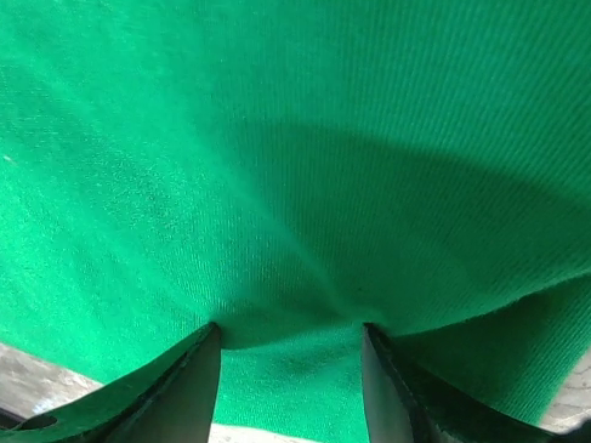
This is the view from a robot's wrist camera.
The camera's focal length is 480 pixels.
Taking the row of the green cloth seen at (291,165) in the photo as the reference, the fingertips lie below it.
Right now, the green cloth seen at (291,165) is 6.7 cm from the gripper tips.
